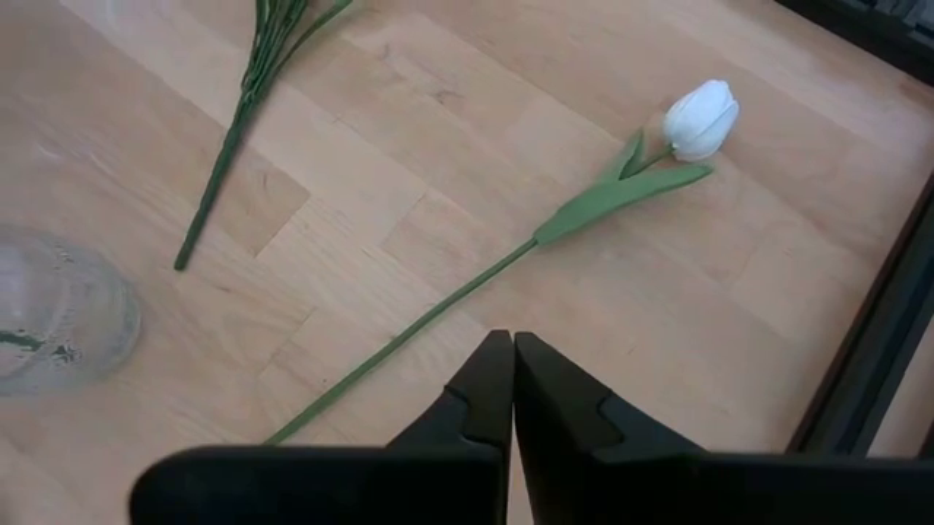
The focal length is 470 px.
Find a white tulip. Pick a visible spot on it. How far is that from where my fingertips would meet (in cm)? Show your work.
Where the fingertips would meet: pixel (514, 345), depth: about 10.9 cm
White tulip: pixel (699, 120), depth: about 25.6 cm
Forward = object depth - fingertip depth = 25.6 - 10.9 = 14.7 cm
Right of the fingertips: about 11.6 cm
Down from the fingertips: about -9.8 cm
Distance = sqrt(forward^2 + right^2 + down^2) = sqrt(14.7^2 + 11.6^2 + (-9.8)^2) = 21.1 cm
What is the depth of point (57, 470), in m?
0.226
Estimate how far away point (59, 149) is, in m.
0.277
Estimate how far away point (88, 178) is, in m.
0.272
